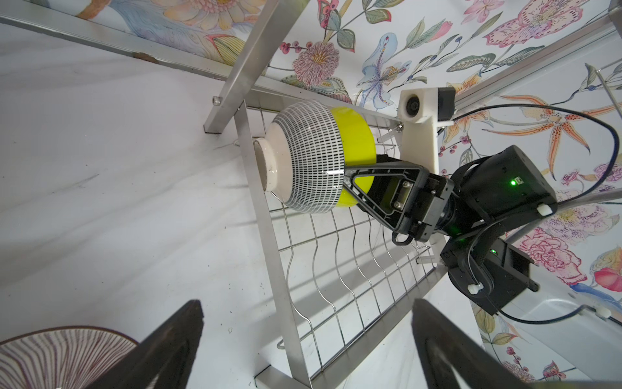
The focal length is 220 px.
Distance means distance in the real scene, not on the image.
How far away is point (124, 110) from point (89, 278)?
0.475 feet

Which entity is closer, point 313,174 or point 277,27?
point 277,27

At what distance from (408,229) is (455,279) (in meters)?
0.099

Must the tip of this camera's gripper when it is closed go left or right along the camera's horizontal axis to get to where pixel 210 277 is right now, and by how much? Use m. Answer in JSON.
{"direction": "left", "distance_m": 0.098}

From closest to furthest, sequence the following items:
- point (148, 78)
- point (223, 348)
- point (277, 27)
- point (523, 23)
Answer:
point (277, 27) → point (223, 348) → point (148, 78) → point (523, 23)

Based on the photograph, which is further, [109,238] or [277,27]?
[109,238]

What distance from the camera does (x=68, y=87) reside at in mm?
193

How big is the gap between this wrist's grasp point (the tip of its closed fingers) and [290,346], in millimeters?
131

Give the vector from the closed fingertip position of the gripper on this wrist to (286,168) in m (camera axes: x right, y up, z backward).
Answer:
(-0.018, 0.068, -0.098)

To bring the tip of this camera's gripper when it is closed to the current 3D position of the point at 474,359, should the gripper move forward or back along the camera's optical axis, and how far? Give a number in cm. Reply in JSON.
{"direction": "back", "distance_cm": 3.2}

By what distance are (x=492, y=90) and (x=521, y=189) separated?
0.508m

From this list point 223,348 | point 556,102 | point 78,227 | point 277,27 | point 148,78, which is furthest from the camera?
point 556,102

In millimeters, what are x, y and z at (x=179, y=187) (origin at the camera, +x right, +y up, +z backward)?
(-133, 2, -226)

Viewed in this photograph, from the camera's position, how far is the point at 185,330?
0.082 m

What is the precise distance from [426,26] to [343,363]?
487 mm

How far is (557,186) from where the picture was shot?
0.503 metres

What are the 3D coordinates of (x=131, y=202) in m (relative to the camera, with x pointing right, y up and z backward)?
(-0.160, -0.011, -0.198)

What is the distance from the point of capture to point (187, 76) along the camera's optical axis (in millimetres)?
264

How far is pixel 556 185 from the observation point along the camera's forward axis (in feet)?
1.654

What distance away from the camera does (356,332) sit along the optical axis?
0.316 meters

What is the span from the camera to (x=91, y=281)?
16.9 centimetres

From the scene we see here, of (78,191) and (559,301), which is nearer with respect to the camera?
(78,191)

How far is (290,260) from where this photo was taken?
275mm

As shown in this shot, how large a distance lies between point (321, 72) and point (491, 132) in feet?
1.657

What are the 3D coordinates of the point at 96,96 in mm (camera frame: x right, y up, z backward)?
(-198, 81, -204)

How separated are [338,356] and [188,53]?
39.4 centimetres

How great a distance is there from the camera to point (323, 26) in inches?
12.84
